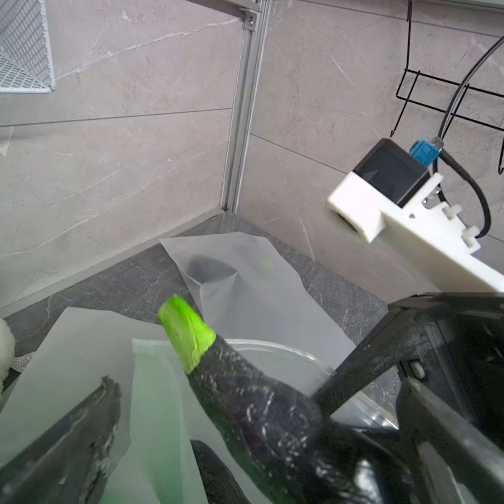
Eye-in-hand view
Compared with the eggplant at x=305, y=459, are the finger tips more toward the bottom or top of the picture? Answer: top
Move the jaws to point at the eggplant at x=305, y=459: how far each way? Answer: right by 1.5 centimetres, down by 1.3 centimetres
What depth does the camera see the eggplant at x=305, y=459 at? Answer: 9.2 centimetres
